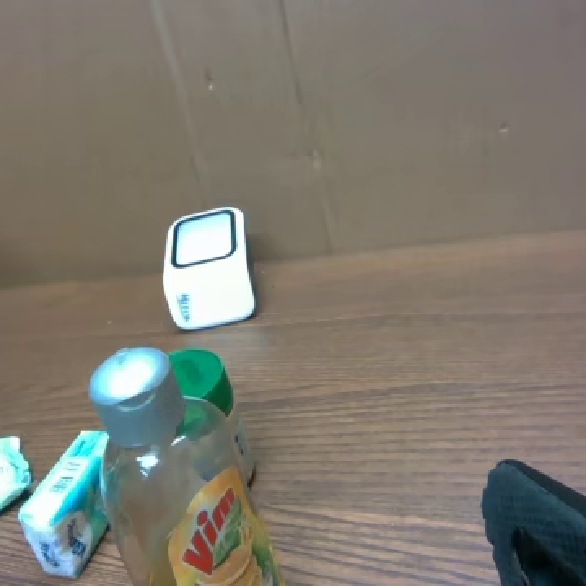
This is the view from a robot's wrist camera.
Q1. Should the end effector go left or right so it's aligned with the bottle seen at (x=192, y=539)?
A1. left

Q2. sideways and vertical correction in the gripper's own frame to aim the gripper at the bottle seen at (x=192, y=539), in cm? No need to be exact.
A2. left by 2 centimetres and down by 10 centimetres

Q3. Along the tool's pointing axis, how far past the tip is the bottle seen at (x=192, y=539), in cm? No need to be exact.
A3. 7 centimetres

